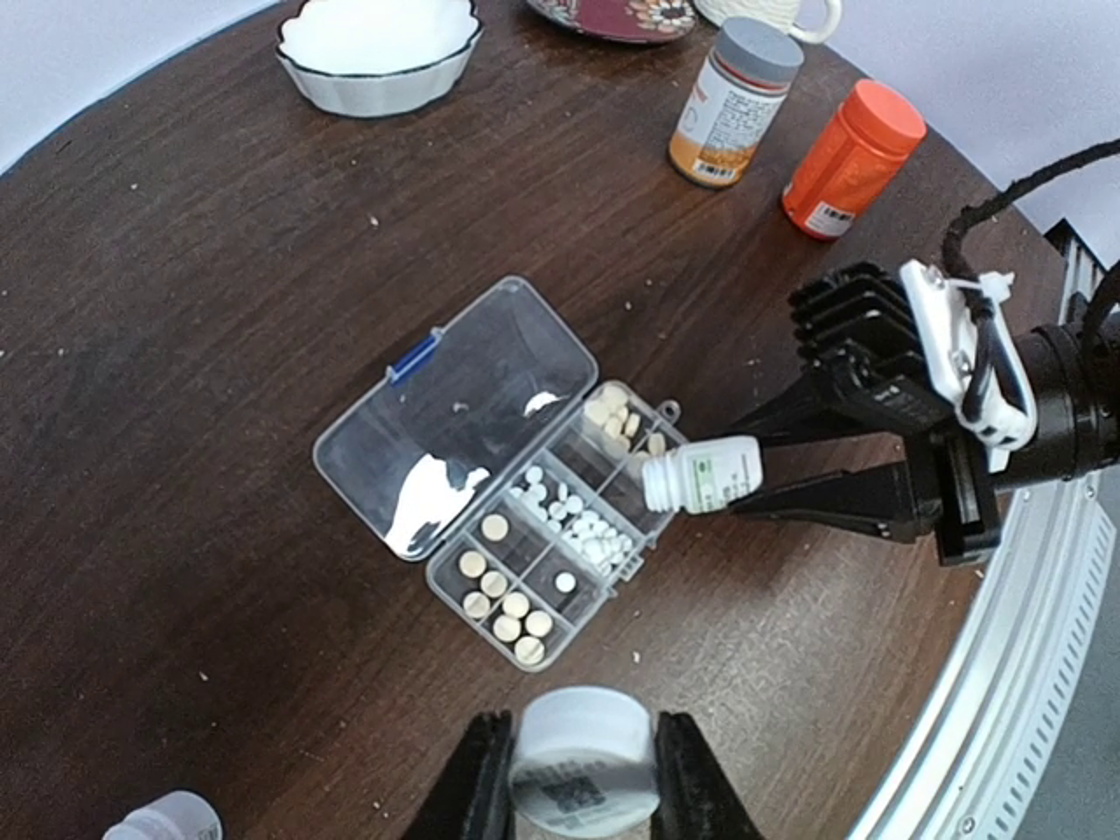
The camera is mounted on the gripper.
the small bottle seen at column 702, row 476 aperture needed: 2.7 cm
depth of the small bottle seen at column 702, row 476: 22.8 cm
the small bottle seen at column 702, row 476 max extent: 4.8 cm
